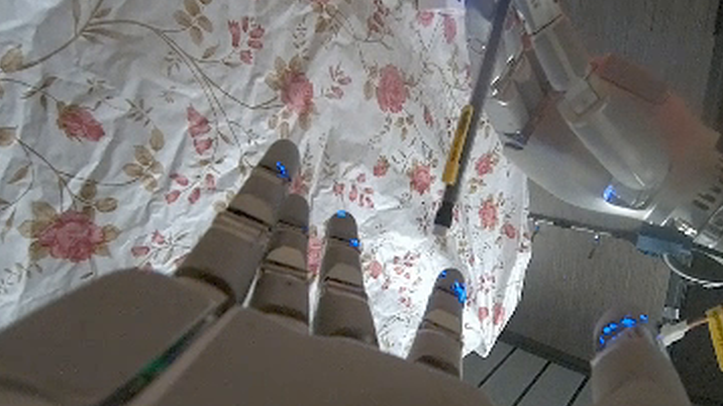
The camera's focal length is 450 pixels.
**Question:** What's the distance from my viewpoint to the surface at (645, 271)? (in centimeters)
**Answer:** Roughly 185.8 cm.

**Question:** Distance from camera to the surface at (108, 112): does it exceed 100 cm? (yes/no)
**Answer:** no

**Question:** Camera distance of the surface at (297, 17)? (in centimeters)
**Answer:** The surface at (297, 17) sits about 68.3 cm away.

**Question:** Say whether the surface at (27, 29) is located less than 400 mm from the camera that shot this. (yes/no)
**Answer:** no

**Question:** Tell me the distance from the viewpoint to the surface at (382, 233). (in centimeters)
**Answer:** The camera is 83.7 cm from the surface at (382, 233).

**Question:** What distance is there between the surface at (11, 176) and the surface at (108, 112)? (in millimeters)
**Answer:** 111 mm or so.

